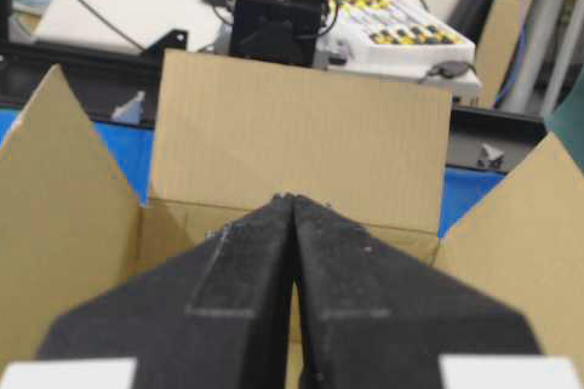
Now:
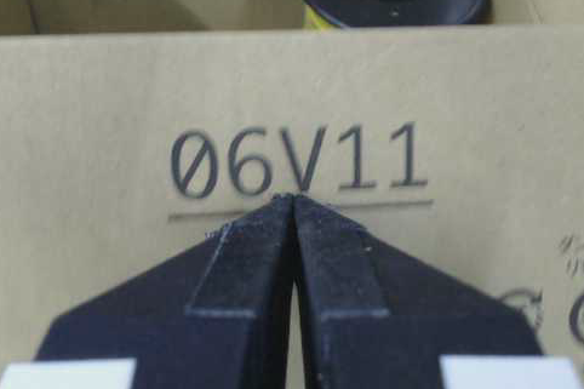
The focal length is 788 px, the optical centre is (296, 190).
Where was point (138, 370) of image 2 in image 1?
on the gripper
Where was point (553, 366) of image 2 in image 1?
on the gripper
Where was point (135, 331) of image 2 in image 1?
on the gripper
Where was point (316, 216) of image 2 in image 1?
on the gripper
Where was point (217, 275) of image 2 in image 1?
on the gripper
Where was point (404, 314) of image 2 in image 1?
on the gripper
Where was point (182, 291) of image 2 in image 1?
on the gripper
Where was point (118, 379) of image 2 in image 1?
on the gripper
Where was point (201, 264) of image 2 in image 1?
on the gripper
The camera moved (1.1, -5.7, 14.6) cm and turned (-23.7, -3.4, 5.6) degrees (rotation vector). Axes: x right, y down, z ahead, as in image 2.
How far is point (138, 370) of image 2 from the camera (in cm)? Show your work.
Same point in image 1: it moves with the camera, so can't triangulate
Depth by eye ≈ 8.3 cm
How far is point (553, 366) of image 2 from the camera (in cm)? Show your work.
Same point in image 1: it moves with the camera, so can't triangulate
Depth by eye ≈ 8.2 cm
